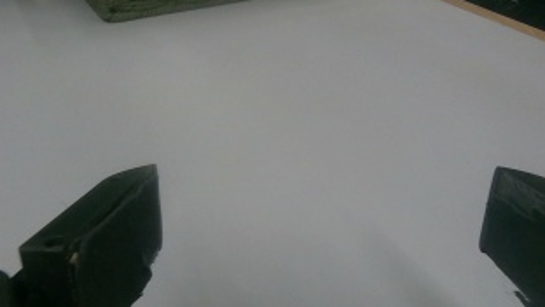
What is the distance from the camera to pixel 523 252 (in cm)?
7.7

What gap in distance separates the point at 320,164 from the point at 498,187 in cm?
14.3

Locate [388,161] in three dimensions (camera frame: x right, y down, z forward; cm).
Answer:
(7.1, 0.5, 23.0)

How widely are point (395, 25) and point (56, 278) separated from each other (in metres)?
0.402

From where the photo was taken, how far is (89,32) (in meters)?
0.340

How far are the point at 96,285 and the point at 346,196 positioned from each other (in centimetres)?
15.7

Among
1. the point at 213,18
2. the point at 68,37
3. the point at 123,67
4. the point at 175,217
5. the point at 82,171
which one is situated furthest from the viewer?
the point at 213,18

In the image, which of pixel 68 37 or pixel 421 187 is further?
pixel 68 37

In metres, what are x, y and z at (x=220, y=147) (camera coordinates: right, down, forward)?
(-0.031, -0.004, 0.231)

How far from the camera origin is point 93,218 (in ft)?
0.226

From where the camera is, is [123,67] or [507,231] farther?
[123,67]

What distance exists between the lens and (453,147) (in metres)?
0.244

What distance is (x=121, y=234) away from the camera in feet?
0.243

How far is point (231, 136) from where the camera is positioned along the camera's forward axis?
0.240 m

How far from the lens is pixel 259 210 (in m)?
0.195

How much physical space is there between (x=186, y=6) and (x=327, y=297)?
0.324 metres

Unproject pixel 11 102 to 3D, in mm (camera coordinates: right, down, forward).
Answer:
(-172, -34, 254)

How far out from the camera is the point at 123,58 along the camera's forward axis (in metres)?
0.308

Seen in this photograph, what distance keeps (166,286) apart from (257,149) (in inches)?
3.93

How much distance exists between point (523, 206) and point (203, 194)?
0.153m

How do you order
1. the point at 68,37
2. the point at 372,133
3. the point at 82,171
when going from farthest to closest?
the point at 68,37, the point at 372,133, the point at 82,171

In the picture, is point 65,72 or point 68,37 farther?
point 68,37

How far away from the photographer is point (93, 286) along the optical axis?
6.5cm
